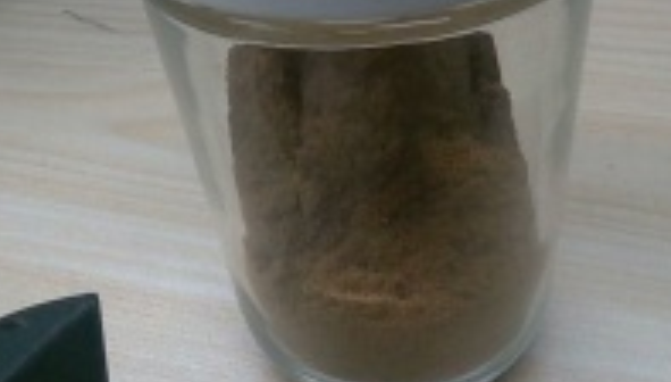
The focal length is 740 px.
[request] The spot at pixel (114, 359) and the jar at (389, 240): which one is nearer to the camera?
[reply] That would be the jar at (389, 240).
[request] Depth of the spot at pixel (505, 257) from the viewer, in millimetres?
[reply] Its depth is about 104 mm.
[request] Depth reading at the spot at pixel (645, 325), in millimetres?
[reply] That's 135 mm.
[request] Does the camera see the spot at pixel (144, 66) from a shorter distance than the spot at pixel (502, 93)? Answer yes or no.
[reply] No
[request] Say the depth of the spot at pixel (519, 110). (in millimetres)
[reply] About 90 mm from the camera.
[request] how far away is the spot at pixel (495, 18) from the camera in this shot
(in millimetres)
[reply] 81 mm.
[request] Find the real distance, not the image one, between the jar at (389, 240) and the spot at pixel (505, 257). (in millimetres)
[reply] Somewhere around 19 mm.
